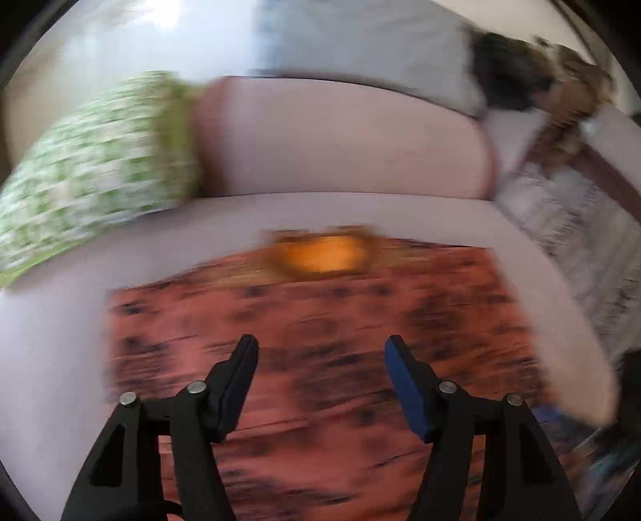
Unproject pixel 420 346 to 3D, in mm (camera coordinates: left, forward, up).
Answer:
(-97, 214, -69)

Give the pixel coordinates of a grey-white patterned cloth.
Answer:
[573,249]

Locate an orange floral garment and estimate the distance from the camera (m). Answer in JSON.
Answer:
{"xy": [321, 321], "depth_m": 0.220}

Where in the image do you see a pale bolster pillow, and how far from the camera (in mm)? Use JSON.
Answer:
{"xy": [341, 140], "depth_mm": 413}

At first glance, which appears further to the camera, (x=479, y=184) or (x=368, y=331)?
(x=479, y=184)

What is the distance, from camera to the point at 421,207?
1.457 feet

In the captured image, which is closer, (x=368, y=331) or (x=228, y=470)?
(x=228, y=470)

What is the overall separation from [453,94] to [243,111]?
53.3 centimetres

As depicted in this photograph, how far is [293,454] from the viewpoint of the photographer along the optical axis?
0.468 ft

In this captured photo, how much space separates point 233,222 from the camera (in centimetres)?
34.2

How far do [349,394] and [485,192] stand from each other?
64.0 centimetres

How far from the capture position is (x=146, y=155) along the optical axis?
24.4cm

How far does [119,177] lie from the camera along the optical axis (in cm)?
23.5

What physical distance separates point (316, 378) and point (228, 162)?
378 millimetres

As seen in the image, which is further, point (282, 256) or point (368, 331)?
point (282, 256)

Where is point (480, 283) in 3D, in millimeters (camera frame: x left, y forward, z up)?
(-215, 278, -14)

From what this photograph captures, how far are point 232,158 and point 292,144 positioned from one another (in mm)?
109

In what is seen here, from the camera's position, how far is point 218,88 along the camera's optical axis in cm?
33.6

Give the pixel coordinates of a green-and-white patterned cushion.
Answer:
(96, 176)

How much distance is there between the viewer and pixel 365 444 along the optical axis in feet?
0.504

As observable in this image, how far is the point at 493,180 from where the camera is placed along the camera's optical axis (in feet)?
1.711
